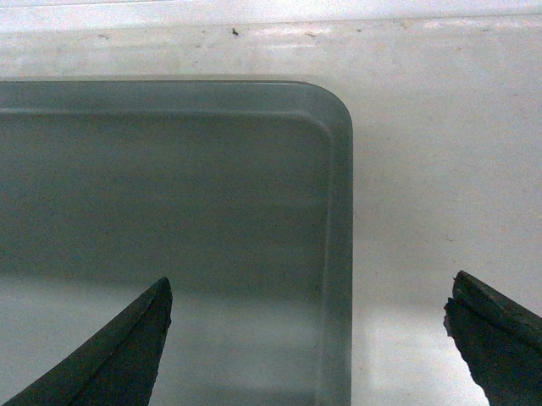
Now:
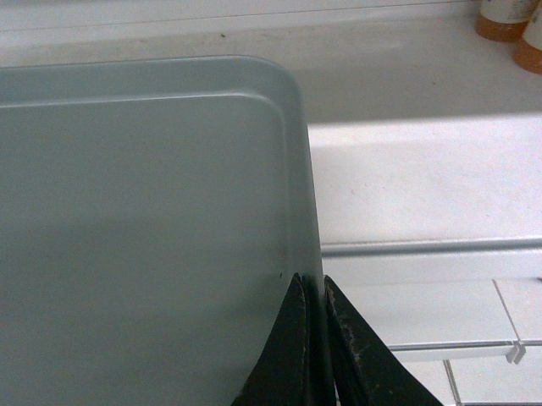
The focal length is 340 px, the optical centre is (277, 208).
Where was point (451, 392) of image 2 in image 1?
out of view
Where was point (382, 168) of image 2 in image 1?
out of view
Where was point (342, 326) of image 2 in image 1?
on the gripper
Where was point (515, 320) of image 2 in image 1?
out of view
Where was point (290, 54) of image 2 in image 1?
[325, 74]
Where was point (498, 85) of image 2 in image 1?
out of view
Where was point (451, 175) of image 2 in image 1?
out of view
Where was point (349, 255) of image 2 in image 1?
out of view
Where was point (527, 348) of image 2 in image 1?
out of view
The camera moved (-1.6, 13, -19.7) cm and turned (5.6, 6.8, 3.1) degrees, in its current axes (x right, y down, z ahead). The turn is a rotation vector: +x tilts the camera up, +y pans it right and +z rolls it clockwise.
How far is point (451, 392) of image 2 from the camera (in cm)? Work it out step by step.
In image 1: out of view, so can't triangulate
Depth by eye: about 68.1 cm
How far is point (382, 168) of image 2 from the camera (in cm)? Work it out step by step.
In image 1: out of view, so can't triangulate
Depth by eye: about 29.9 cm
